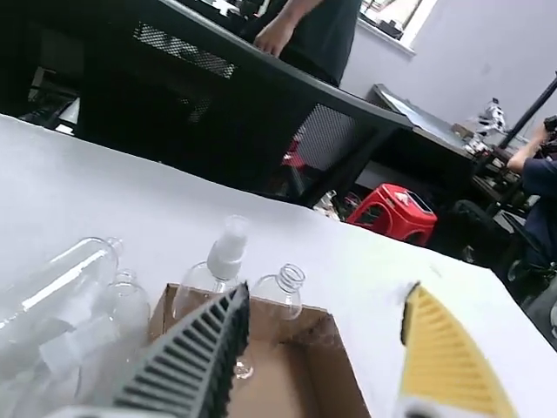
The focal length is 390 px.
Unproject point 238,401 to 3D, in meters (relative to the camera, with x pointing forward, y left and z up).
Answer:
(0.294, 0.026, -0.144)

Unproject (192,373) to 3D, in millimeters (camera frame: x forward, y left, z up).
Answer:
(86, 18, -36)

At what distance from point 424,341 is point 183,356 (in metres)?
0.059

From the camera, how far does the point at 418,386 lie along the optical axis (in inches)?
3.45

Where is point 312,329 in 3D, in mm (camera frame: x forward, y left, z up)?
(363, -37, -113)

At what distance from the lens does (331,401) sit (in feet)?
1.044

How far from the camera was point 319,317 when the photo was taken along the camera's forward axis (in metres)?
0.359

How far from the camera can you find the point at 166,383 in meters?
0.082

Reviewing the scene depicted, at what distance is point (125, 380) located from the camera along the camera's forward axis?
0.081 meters

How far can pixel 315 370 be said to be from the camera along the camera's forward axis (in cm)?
34.2

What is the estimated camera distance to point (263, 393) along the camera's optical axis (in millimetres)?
308

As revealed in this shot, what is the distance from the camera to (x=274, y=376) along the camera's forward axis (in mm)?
323

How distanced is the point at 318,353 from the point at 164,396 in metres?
0.289

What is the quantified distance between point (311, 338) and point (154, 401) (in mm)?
301

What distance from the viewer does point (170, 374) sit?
0.084 m

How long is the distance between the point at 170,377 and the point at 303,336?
11.76 inches

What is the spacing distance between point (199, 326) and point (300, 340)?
28.9 centimetres
